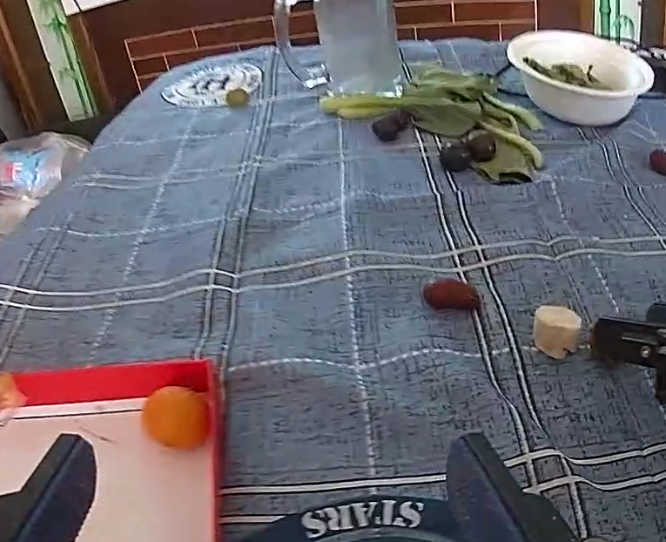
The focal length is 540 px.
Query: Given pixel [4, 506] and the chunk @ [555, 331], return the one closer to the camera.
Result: pixel [4, 506]
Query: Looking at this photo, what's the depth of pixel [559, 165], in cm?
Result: roughly 38.2 cm
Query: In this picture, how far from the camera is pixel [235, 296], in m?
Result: roughly 0.316 m
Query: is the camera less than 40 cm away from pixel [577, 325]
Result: yes
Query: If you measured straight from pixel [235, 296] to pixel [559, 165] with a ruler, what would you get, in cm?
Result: roughly 26.1 cm
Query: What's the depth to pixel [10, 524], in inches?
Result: roughly 2.7 in
